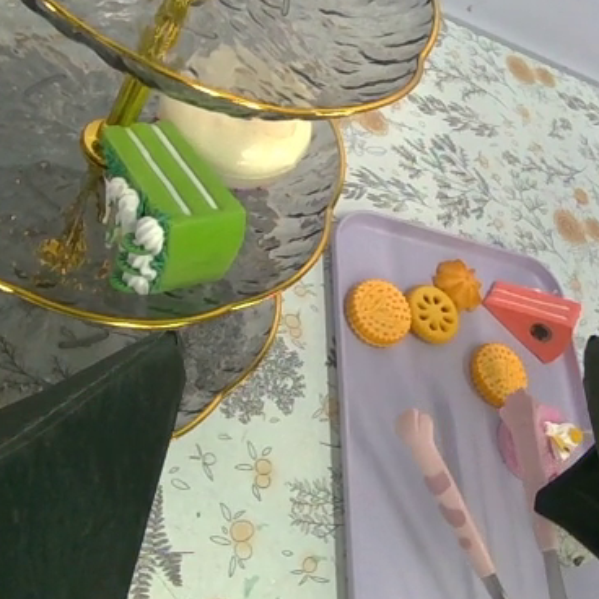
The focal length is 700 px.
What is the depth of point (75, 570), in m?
0.099
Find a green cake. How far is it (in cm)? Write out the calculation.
Pixel: (174, 215)
Edge pixels: (107, 211), (239, 202)
Apparent size = √((239 - 107)² + (211 - 202)²) = 132 px
Physical size ≈ 5.0 cm
Distance = focal length × physical size / apparent size = 700 × 5.0 / 132 = 26.5 cm
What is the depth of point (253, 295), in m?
0.272
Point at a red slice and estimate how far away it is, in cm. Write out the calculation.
Pixel: (537, 316)
Edge pixels: (490, 312), (572, 335)
Apparent size = √((572 - 490)² + (335 - 312)²) = 85 px
Physical size ≈ 6.4 cm
Distance = focal length × physical size / apparent size = 700 × 6.4 / 85 = 52.7 cm
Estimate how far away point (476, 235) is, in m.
0.592
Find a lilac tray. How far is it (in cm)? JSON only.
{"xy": [419, 598], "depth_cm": 40.4}
